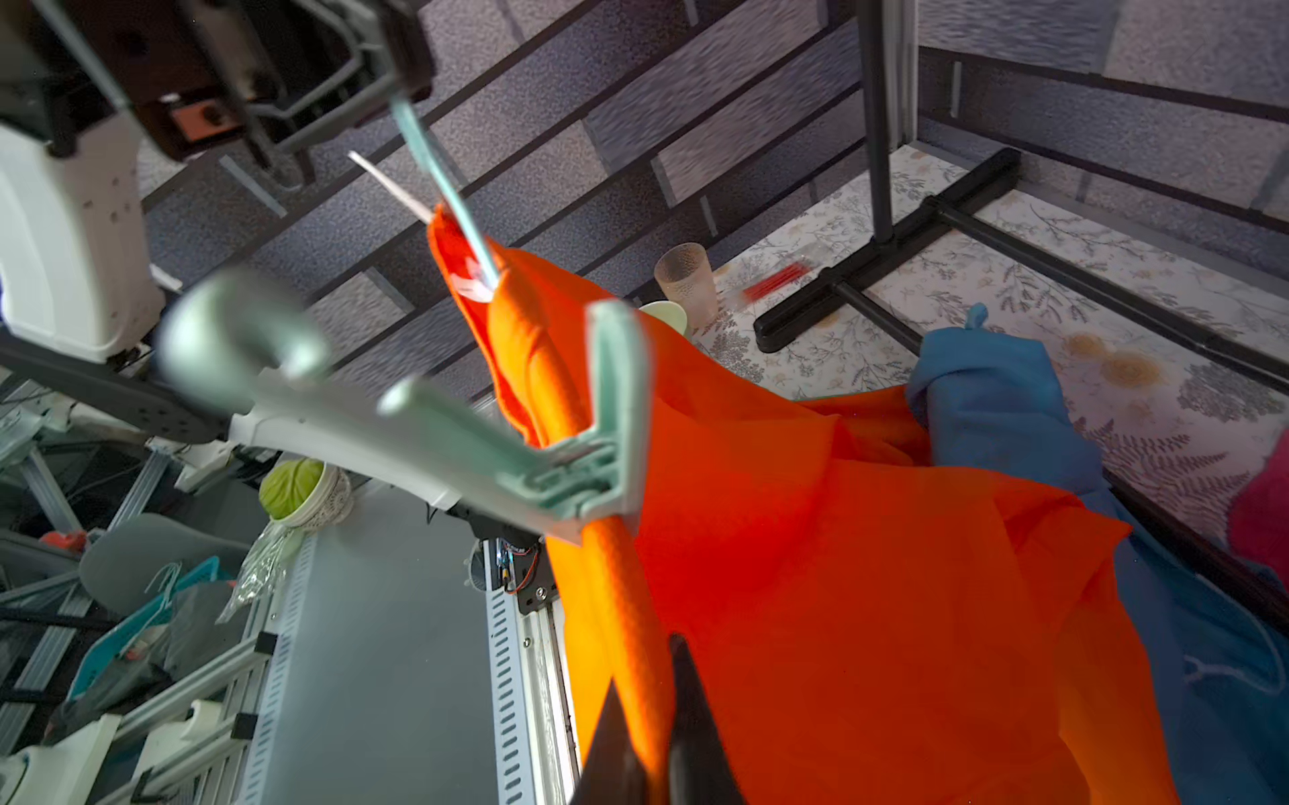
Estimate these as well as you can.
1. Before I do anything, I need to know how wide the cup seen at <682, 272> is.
6.8 cm.
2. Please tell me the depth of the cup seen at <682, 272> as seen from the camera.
67.6 cm.
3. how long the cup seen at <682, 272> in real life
11.4 cm.
